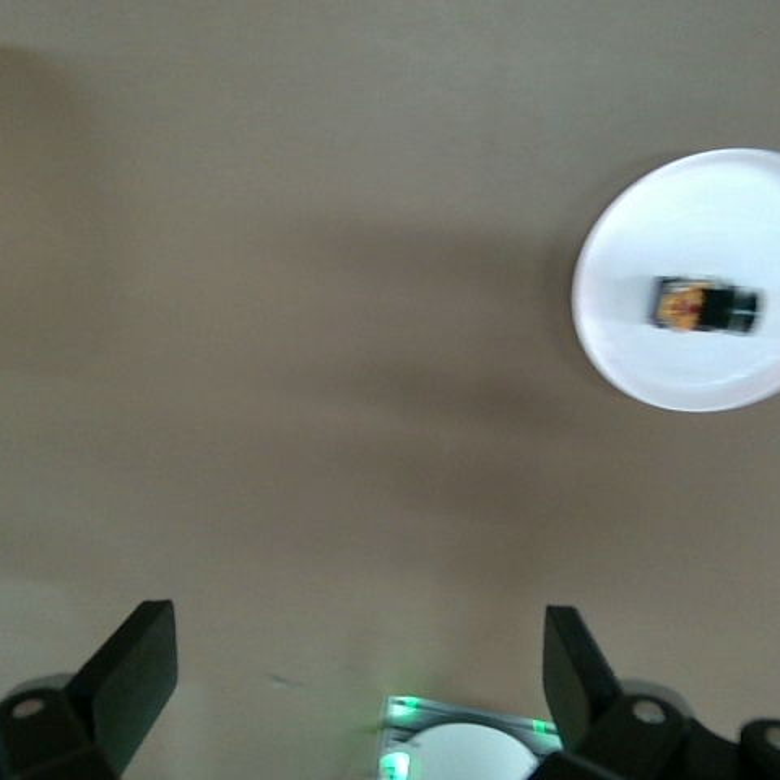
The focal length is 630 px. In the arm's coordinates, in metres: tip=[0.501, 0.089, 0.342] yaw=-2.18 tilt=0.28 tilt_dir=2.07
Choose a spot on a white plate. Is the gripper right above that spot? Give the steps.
White plate: at (748, 218)
Spot straight below the gripper: (445, 309)
Error right in the picture ≈ 0.209 m
Error up in the picture ≈ 0.070 m
Picture right, in the arm's axes = (cos(yaw), sin(yaw)) = (cos(-2.18), sin(-2.18)) = (-0.572, -0.820)
Picture up, in the arm's axes = (-sin(yaw), cos(yaw)) = (0.820, -0.572)
Move = error right × picture right + error up × picture up = 0.209 × (-0.572, -0.820) + 0.070 × (0.820, -0.572) = (-0.062, -0.211) m
Target = tip + move = (0.501, 0.089) + (-0.062, -0.211) = (0.439, -0.122) m
Length of the move = √((-0.062)² + (-0.211)²) = 0.220 m
Lined up (within 0.02 m)? 0.220 ≥ 0.02, so no
